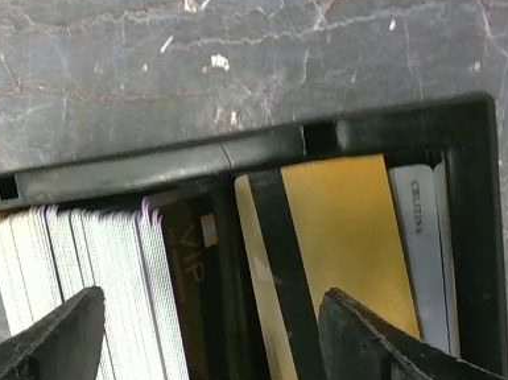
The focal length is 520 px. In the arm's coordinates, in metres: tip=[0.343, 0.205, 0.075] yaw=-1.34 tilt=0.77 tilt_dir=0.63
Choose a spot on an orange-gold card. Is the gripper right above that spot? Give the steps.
Orange-gold card: pixel (351, 236)
Going straight down, the gripper lands at: (254, 262)
Gap right in the image ≈ 0.035 m
Gap up in the image ≈ 0.012 m
Image right, in the arm's axes = (cos(yaw), sin(yaw)) = (cos(-1.34), sin(-1.34)) = (0.229, -0.973)
Image up, in the arm's axes = (-sin(yaw), cos(yaw)) = (0.973, 0.229)
Move = gap right · image right + gap up · image up = 0.035 · (0.229, -0.973) + 0.012 · (0.973, 0.229) = (0.020, -0.031) m
New position = tip + move = (0.343, 0.205) + (0.020, -0.031) = (0.363, 0.174) m
Length of the move = √(0.020² + (-0.031)²) = 0.037 m
Lined up (within 0.02 m)? 0.037 ≥ 0.02, so no
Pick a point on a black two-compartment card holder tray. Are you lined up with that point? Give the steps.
Black two-compartment card holder tray: pixel (232, 147)
Going straight down, the gripper lands at: (254, 262)
Gap right in the image ≈ 0.012 m (measured parallel to the ground, though from here the point appears left of the landing spot)
Gap up in the image ≈ 0.043 m
Image right, in the arm's axes = (cos(yaw), sin(yaw)) = (cos(-1.34), sin(-1.34)) = (0.229, -0.973)
Image up, in the arm's axes = (-sin(yaw), cos(yaw)) = (0.973, 0.229)
Move = gap right · image right + gap up · image up = 0.012 · (0.229, -0.973) + 0.043 · (0.973, 0.229) = (0.045, -0.002) m
New position = tip + move = (0.343, 0.205) + (0.045, -0.002) = (0.388, 0.203) m
Length of the move = √(0.045² + (-0.002)²) = 0.045 m
Lined up (within 0.02 m)? 0.045 ≥ 0.02, so no
